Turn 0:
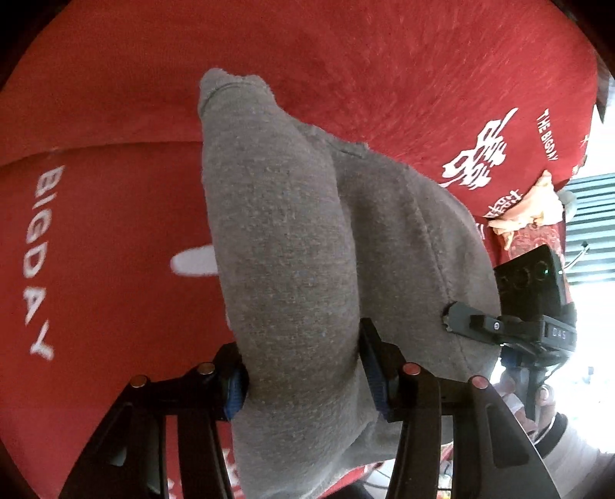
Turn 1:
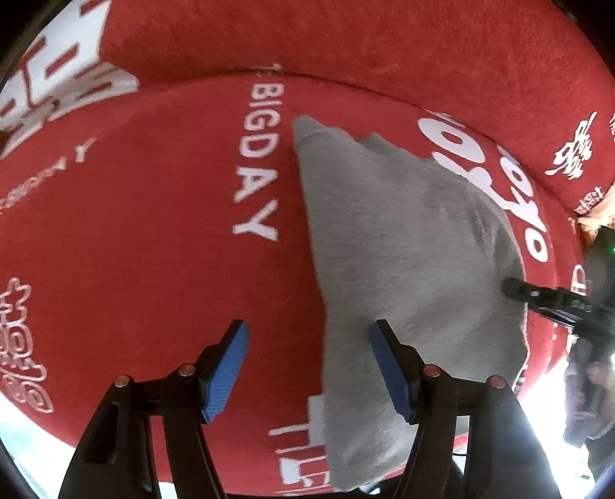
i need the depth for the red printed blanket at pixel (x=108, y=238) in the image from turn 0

0.159 meters

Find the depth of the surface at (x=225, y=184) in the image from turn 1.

0.184 meters

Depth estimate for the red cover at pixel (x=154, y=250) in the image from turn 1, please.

0.165 meters

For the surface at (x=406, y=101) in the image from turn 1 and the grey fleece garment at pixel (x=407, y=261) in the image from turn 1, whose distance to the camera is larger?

the surface at (x=406, y=101) in the image from turn 1

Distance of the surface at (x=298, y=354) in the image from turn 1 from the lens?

0.170 meters

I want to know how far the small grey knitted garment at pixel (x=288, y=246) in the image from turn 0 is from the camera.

0.087 meters

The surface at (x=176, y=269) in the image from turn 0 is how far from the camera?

0.188 meters

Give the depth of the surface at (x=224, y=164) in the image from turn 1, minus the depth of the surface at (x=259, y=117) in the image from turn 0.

0.098 meters

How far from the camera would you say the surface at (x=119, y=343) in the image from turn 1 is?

0.147 meters

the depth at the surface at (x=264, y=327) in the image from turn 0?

0.085 meters

